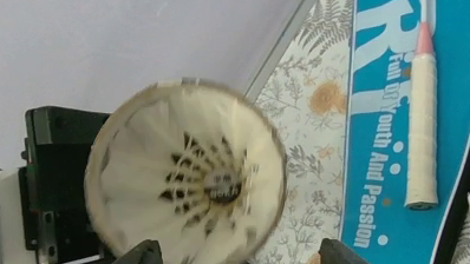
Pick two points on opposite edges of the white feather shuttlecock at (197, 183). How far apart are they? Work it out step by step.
Actual size ≈ 6.5 cm
Edge pixels: (98, 134), (276, 223)
Size in pixels = sqrt((276 - 98)^2 + (223 - 134)^2) = 199 px
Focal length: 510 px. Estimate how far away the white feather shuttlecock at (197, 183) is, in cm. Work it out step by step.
Distance from the camera = focal length * actual size / size in pixels = 510 * 6.5 / 199 = 16.7 cm
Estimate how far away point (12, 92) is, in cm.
67.3
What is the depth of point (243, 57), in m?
0.828
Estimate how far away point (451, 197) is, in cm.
47.5
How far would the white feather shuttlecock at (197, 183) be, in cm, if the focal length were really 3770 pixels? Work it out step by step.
Distance from the camera = focal length * actual size / size in pixels = 3770 * 6.5 / 199 = 123.1 cm
